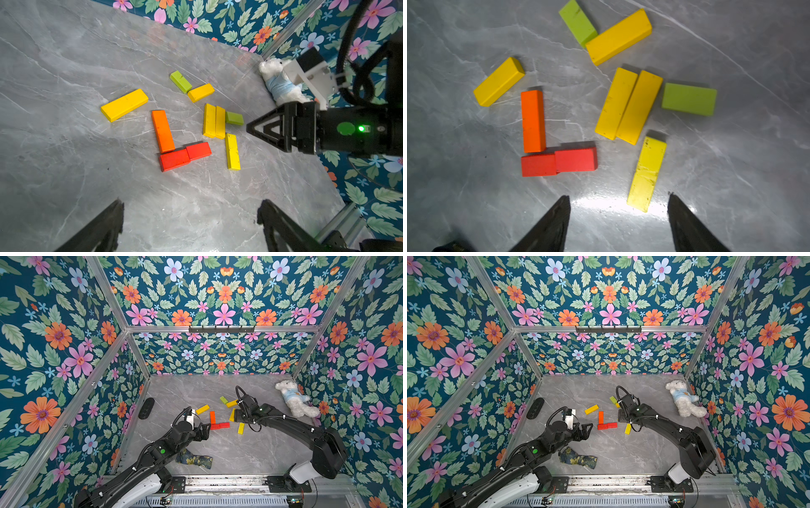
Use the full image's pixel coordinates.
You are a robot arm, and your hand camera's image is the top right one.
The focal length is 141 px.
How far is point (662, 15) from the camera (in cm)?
19.8
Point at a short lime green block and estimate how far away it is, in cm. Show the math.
Position in the image: (689, 99)
Edges: (686, 112), (691, 86)
Apparent size = sqrt((691 - 686)^2 + (112 - 86)^2) = 26 px
Physical size: about 3.1 cm
Depth = focal length * physical size / apparent size = 141 * 3.1 / 26 = 16.8 cm
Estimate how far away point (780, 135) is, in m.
0.17
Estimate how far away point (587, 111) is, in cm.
21.7
